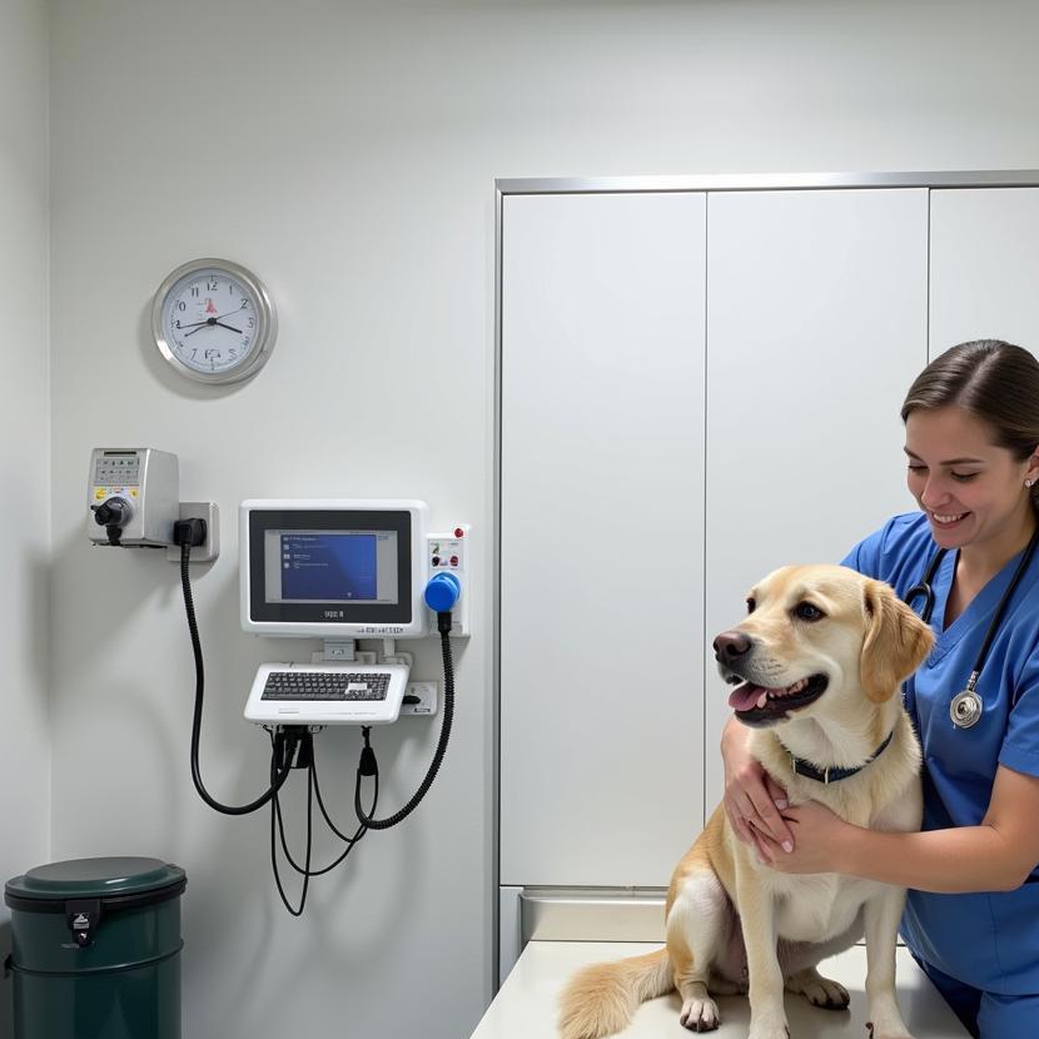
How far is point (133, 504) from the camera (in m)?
2.45
